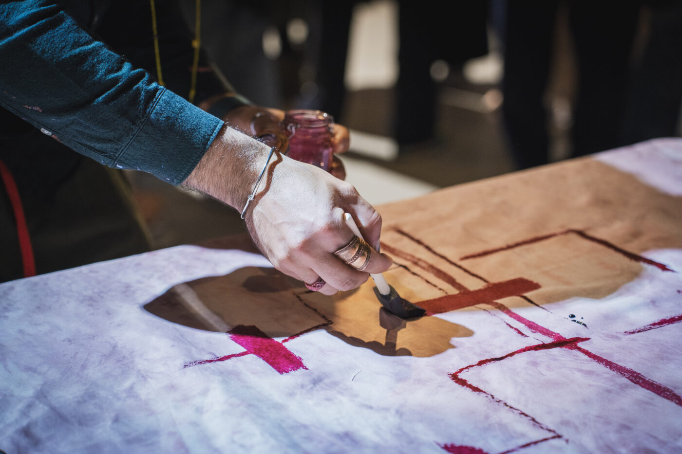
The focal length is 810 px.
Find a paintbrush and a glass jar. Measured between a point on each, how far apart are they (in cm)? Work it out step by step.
Paintbrush: at (387, 289), depth: about 79.7 cm
Glass jar: at (309, 136), depth: about 87.0 cm
Gap in the image plane: about 17.7 cm
Depth gap = 87.0 - 79.7 = 7.3 cm
Distance = sqrt(gap in the image plane^2 + depth gap^2) = sqrt(17.7^2 + 7.3^2) = 19.1 cm
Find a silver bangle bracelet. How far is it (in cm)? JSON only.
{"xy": [257, 183], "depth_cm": 75.0}
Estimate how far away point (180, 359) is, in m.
0.728
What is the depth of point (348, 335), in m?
0.777
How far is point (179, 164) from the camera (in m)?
0.757
